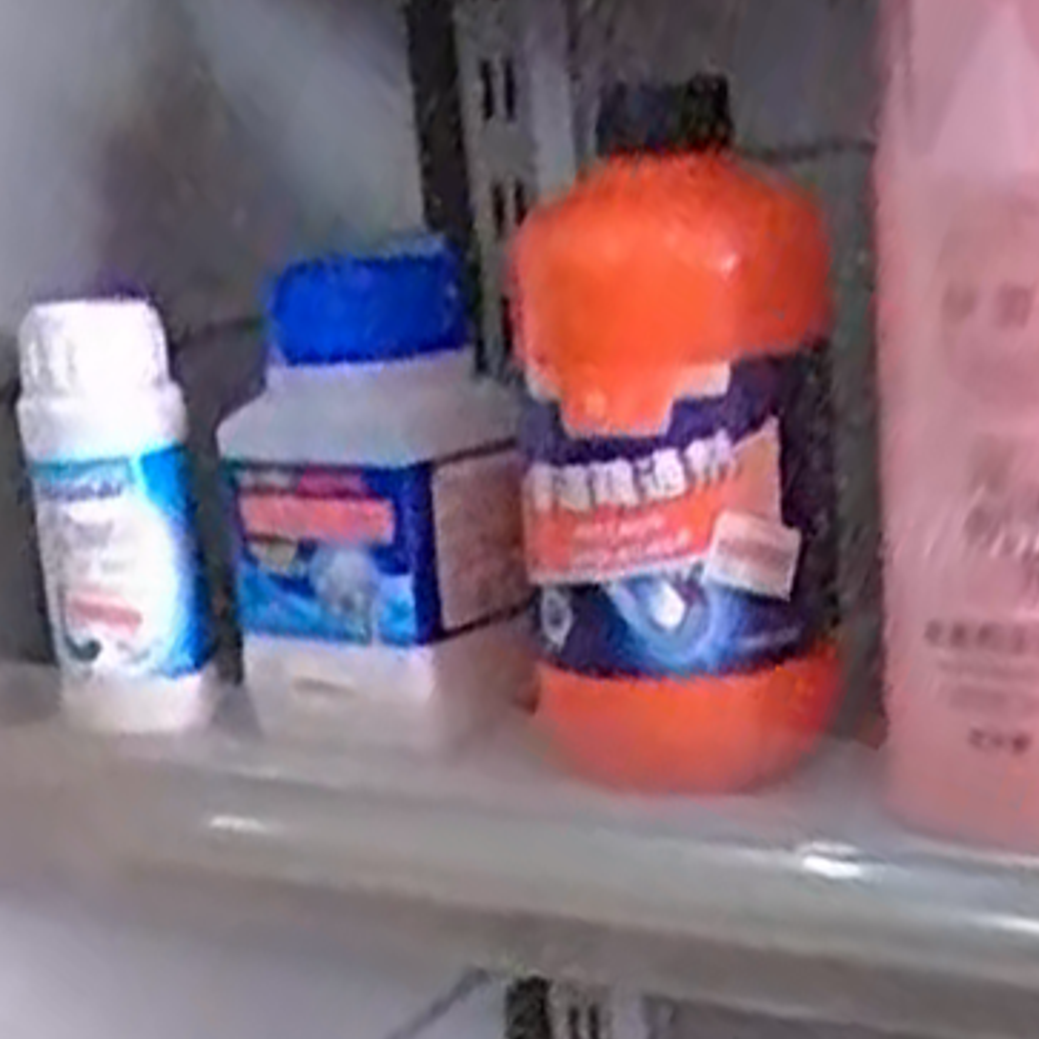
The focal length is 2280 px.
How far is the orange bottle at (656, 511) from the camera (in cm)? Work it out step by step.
Edge pixels: (669, 152), (682, 793)
Actual size ~ 14.2 cm
Size in the image = sqrt((682 - 669)**2 + (793 - 152)**2) = 641 px
Distance = focal length * actual size / size in the image = 2280 * 14.2 / 641 = 50.5 cm
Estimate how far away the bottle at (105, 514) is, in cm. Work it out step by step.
Edge pixels: (88, 298), (137, 734)
Actual size ~ 11.2 cm
Size in the image = sqrt((137 - 88)**2 + (734 - 298)**2) = 439 px
Distance = focal length * actual size / size in the image = 2280 * 11.2 / 439 = 58.2 cm
